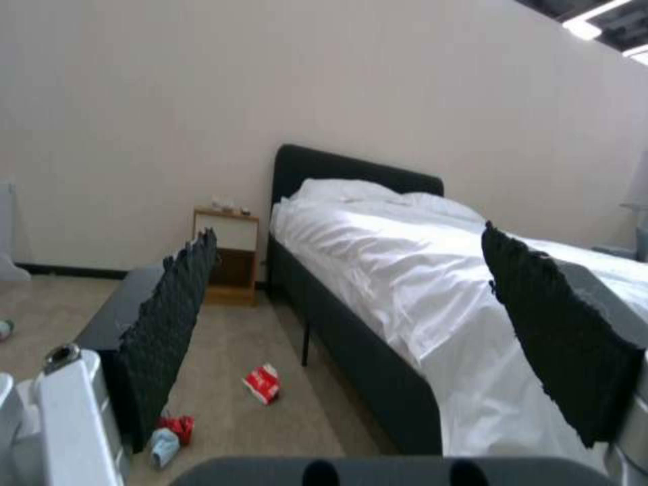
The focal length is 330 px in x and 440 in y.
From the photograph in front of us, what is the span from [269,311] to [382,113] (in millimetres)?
1474

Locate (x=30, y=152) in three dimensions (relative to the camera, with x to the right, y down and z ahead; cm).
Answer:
(-172.1, -40.2, 191.3)

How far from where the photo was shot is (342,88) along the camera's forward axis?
2.485 m

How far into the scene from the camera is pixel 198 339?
5.195ft

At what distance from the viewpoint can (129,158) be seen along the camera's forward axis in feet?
6.835

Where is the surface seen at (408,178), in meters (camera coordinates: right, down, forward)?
(0.693, -0.413, 2.740)

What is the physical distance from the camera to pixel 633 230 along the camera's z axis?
390.3 cm

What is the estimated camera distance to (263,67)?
227.7 centimetres

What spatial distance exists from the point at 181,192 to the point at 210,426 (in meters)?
1.473

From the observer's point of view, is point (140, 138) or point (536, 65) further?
point (536, 65)

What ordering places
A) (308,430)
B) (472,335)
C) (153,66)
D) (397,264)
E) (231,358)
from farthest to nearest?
(153,66) > (231,358) > (308,430) > (397,264) > (472,335)

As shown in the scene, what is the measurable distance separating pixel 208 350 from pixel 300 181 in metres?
1.188

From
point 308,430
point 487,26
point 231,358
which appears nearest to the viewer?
point 308,430

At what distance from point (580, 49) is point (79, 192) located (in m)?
4.343

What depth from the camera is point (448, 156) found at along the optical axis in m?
2.899

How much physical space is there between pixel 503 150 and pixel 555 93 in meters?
0.734

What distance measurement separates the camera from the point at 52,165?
6.414ft

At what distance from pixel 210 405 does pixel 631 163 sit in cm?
470.6

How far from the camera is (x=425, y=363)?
2.059 ft

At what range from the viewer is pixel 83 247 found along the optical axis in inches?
81.18

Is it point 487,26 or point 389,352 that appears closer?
point 389,352

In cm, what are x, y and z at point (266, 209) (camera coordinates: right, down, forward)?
(-43.3, -19.3, 241.8)

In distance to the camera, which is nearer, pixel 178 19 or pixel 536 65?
pixel 178 19
